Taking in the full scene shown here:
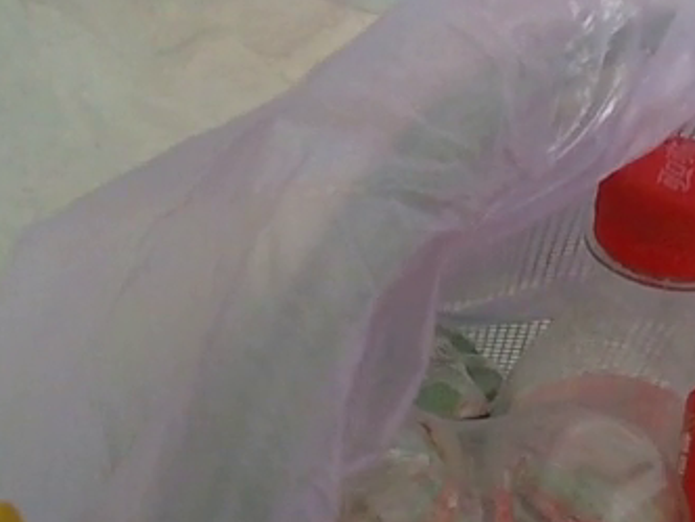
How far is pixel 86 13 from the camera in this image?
387mm

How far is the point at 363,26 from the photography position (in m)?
0.476

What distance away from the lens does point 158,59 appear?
0.400 m

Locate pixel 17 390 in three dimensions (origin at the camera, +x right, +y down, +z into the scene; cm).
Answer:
(-11.8, 4.7, 31.2)

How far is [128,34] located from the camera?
1.297 ft

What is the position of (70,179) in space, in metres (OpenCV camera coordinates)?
(-0.117, -0.035, 0.361)

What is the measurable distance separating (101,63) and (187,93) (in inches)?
1.61

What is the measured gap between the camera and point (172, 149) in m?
0.386

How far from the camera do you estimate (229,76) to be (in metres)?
0.418

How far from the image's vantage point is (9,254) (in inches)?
13.34

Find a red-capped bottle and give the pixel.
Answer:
(675, 210)

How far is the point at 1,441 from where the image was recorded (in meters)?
0.305
